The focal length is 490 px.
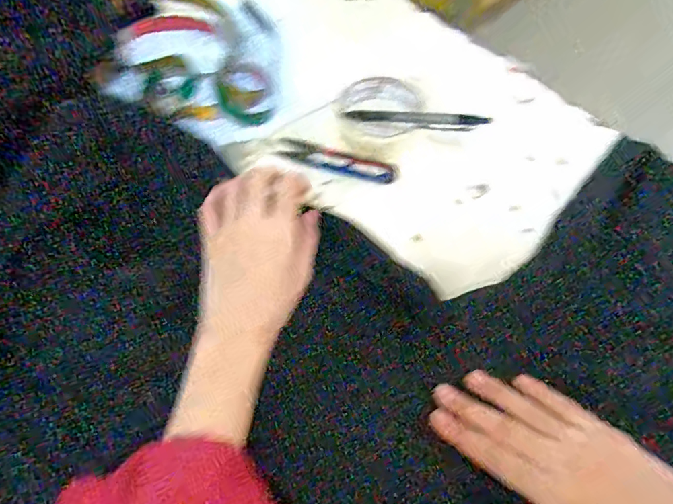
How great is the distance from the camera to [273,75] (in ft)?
1.629

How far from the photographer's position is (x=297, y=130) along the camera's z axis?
0.465m

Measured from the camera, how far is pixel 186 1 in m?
0.540

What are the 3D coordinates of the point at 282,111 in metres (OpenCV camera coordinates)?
(-0.052, -0.137, 0.475)

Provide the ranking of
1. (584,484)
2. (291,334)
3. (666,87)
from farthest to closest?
1. (666,87)
2. (291,334)
3. (584,484)

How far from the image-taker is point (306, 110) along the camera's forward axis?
1.562 feet

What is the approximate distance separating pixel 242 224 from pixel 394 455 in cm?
19.2

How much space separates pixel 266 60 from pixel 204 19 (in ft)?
0.325

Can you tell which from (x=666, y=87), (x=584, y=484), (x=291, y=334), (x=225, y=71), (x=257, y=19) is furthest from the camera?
(x=257, y=19)

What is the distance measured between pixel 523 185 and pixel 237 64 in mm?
304

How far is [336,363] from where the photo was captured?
35.0 centimetres

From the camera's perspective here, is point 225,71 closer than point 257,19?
Yes

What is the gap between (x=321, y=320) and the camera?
35.9cm

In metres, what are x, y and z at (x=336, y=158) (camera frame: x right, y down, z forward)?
(0.000, -0.086, 0.447)

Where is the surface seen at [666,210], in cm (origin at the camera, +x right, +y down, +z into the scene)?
(25.0, -3.2, 36.8)

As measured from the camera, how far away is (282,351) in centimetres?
34.1

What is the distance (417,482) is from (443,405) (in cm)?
5.4

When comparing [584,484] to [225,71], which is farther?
[225,71]

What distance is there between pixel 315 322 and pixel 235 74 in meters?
0.278

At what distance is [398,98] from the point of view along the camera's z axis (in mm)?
461

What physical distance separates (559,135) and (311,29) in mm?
289

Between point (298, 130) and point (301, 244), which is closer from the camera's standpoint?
point (301, 244)

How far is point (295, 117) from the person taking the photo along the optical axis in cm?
47.2
